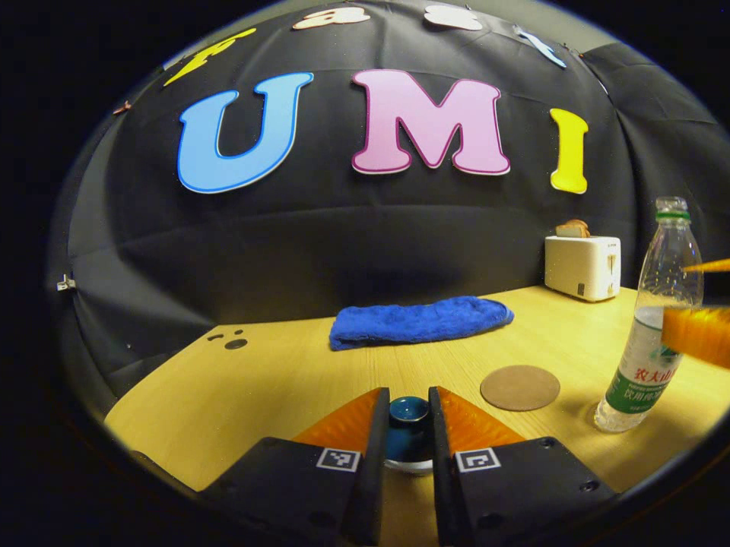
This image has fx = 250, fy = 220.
How far from the camera would you say the round brown coaster at <519, 387> is, in metres? Number only.
Answer:
0.200
How far does the camera sit from the dark blue teacup lid at <407, 415>, in metres? Number only.
Answer:
0.107
Give me the depth of the spot at <219, 234>. I need it in metres. Number only.
Answer:
0.451
